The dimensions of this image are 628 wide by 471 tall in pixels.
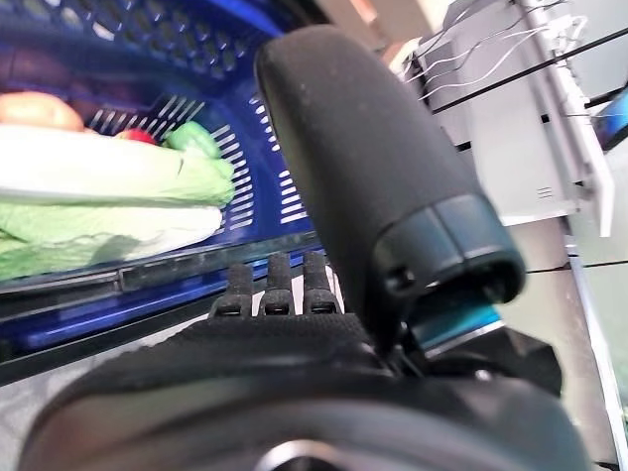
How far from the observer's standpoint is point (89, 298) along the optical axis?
168 millimetres

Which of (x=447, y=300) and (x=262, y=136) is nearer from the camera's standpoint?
(x=447, y=300)

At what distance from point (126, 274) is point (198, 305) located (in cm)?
5.3

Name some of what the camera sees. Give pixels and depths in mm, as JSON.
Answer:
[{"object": "blue wall", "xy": [146, 294], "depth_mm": 193}]

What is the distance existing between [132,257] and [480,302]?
43.4 centimetres

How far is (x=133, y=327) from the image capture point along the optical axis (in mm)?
183

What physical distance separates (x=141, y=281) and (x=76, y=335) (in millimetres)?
42

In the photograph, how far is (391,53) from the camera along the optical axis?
42.0cm

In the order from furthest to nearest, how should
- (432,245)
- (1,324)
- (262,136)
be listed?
1. (262,136)
2. (1,324)
3. (432,245)

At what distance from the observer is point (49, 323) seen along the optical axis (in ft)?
0.50

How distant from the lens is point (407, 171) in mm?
57

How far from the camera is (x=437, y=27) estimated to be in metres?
0.35

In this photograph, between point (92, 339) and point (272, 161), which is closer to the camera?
point (92, 339)

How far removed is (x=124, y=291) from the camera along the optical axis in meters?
0.18

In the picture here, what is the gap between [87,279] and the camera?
17.1cm

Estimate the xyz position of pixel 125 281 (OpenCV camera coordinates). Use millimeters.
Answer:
(-115, 28, 182)

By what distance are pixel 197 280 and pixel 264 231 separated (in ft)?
0.83

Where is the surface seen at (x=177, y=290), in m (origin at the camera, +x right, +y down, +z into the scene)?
(-0.095, 0.038, 0.208)
